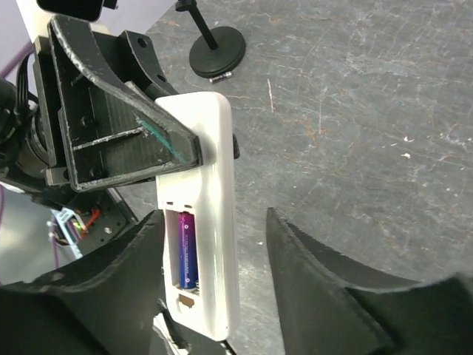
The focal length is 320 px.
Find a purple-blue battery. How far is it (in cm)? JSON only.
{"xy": [188, 255], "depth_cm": 16.7}
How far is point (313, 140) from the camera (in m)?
0.490
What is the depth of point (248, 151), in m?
0.524
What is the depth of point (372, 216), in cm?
42.2
